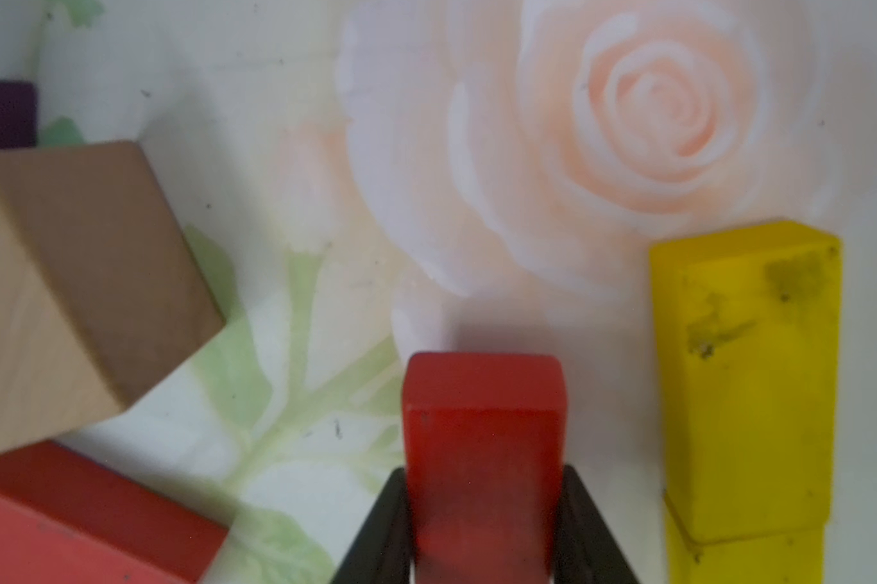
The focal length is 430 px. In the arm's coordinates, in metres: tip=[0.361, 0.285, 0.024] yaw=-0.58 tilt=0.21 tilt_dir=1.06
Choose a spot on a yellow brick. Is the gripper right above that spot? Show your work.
Yellow brick: pixel (750, 369)
Going straight down, the gripper lands at: (484, 484)
Gap right in the image ≈ 0.052 m
Gap up in the image ≈ 0.029 m
Image right, in the arm's axes = (cos(yaw), sin(yaw)) = (cos(-0.58), sin(-0.58)) = (0.836, -0.548)
Image up, in the arm's axes = (-sin(yaw), cos(yaw)) = (0.548, 0.836)
Move = gap right × image right + gap up × image up = 0.052 × (0.836, -0.548) + 0.029 × (0.548, 0.836) = (0.059, -0.004) m
New position = tip + move = (0.361, 0.285) + (0.059, -0.004) = (0.420, 0.281) m
Length of the move = √(0.059² + (-0.004)²) = 0.059 m
Lined up (within 0.02 m)? 0.059 ≥ 0.02, so no
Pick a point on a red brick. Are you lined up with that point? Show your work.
Red brick: pixel (484, 415)
Going straight down, the gripper lands at: (484, 484)
Gap right in the image ≈ 0.000 m
Gap up in the image ≈ 0.025 m
Image right, in the arm's axes = (cos(yaw), sin(yaw)) = (cos(-0.58), sin(-0.58)) = (0.836, -0.548)
Image up, in the arm's axes = (-sin(yaw), cos(yaw)) = (0.548, 0.836)
Move = gap right × image right + gap up × image up = 0.000 × (0.836, -0.548) + 0.025 × (0.548, 0.836) = (0.014, 0.021) m
New position = tip + move = (0.361, 0.285) + (0.014, 0.021) = (0.375, 0.306) m
Length of the move = √(0.014² + 0.021²) = 0.025 m
Lined up (within 0.02 m)? 0.025 ≥ 0.02, so no
